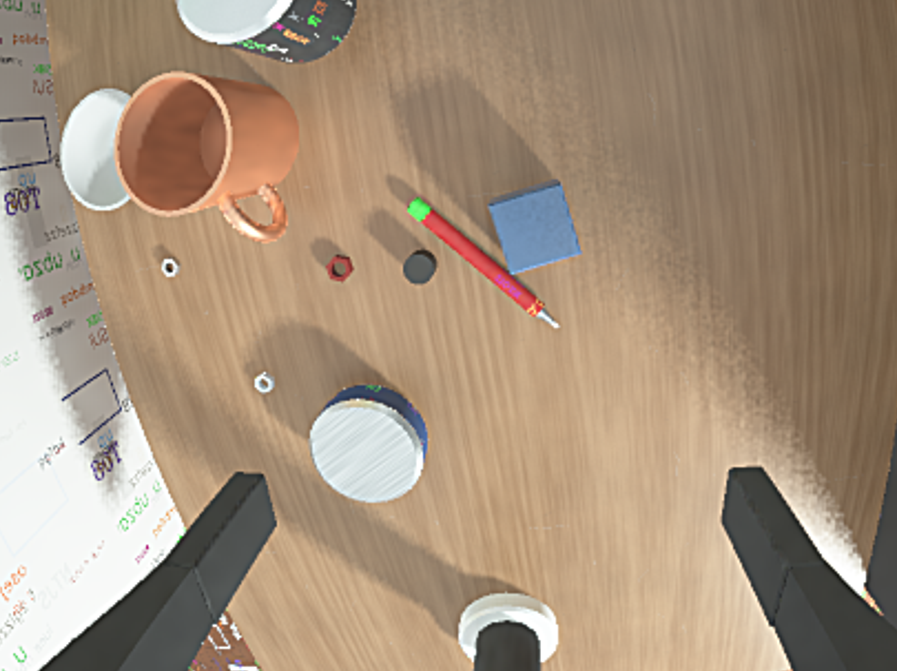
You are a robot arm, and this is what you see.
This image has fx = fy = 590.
### Fingertips: closer than 0.2 meters to the mug? (Y/N)
N

### What is the fingertip distance to the can located at (368, 444) in m? A rough figure will do.
0.29 meters

### which direction should the robot hand go, and how much, to face the bowl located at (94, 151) straight on
Use m. A rough figure will do.
Left: 0.32 meters, then up: 0.11 meters

### If the end effector travels 0.5 meters straight along where it's pointed, does it stop short of the cap? (Y/N)
N

### Which ways, and how much each, should the gripper shift so its fingertips land on the block in m? A rough figure will do.
Right: 0.01 meters, then up: 0.04 meters, then forward: 0.24 meters

### 0.6 meters forward along the gripper axis — would that still leave it short of the marker? (Y/N)
N

### Measured only along the gripper's pointing direction, how far away from the fingertips is the nut located at (333, 273) in m? A rough figure will do.
0.27 meters

